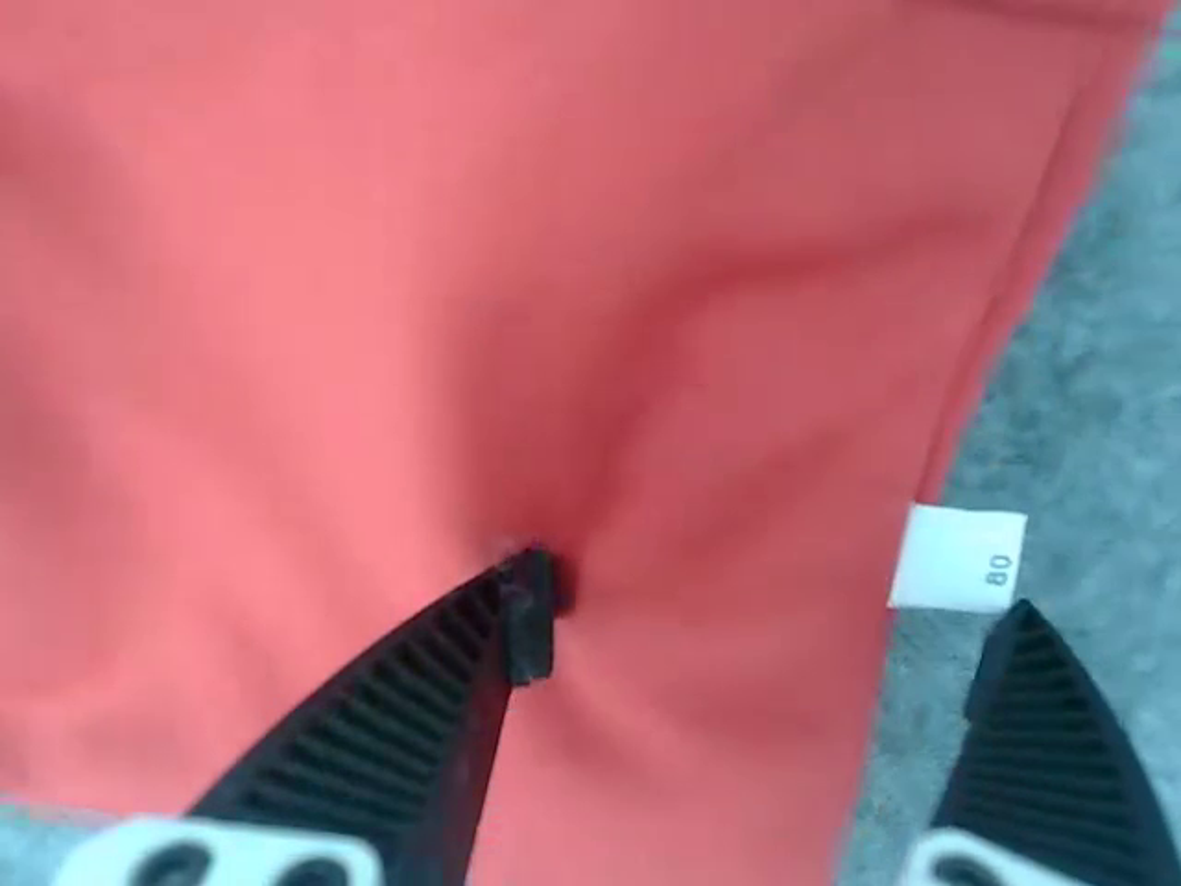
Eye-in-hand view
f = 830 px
What's the minimum gripper opening that fits around the small white tag located at column 956, row 558 (m)? Answer in JSON.
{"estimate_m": 0.020}

How far into the scene is the small white tag located at column 956, row 558, counting from the camera (m)? Answer in JSON.
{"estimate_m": 0.132}

